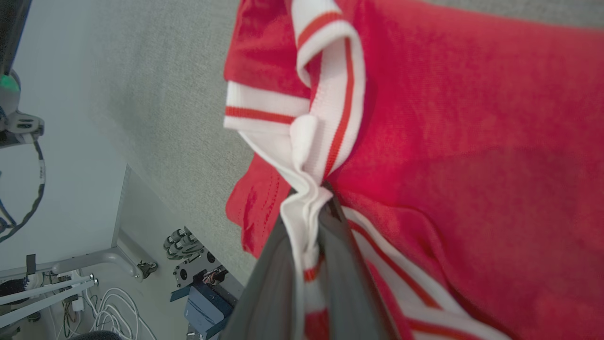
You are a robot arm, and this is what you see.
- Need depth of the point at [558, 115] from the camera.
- approx. 0.073 metres
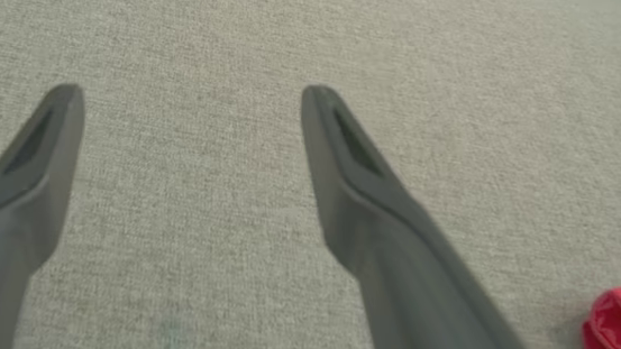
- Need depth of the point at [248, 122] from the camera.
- approx. 0.211 metres
